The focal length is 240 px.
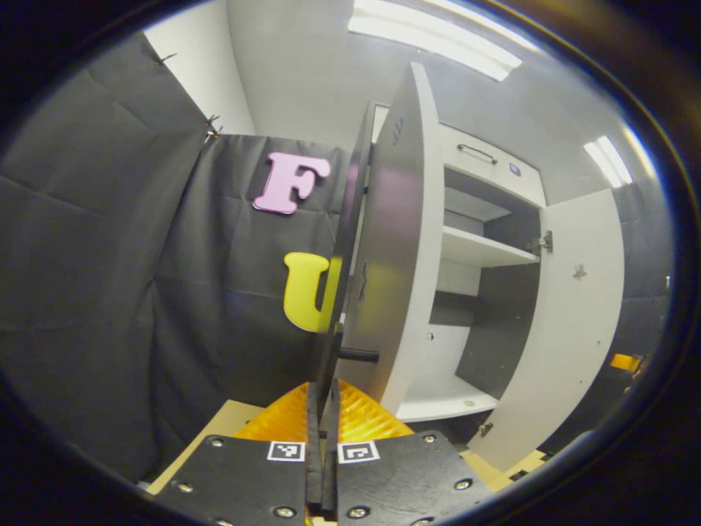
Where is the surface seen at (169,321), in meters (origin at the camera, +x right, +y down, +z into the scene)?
(-0.512, 0.191, 0.500)

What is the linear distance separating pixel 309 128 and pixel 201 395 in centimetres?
129.7

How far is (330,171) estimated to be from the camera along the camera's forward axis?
647 mm

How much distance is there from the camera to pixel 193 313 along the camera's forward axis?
20.61 inches

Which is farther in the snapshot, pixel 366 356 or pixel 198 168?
pixel 198 168

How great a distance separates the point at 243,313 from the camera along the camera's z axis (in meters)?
0.564

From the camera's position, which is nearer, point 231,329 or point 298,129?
point 231,329

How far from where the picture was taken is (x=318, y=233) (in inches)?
24.85

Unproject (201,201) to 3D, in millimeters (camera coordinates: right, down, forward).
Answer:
(-424, -207, 552)

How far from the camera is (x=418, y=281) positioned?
0.408 ft

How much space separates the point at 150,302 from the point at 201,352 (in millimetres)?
236

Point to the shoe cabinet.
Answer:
(483, 252)

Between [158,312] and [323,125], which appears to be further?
[323,125]

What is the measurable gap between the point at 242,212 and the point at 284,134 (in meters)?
0.592

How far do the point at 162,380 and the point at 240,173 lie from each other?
2.637 ft

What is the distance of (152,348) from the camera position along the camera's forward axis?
47.7cm

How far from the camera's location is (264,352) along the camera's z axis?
574mm

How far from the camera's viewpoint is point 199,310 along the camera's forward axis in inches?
20.83
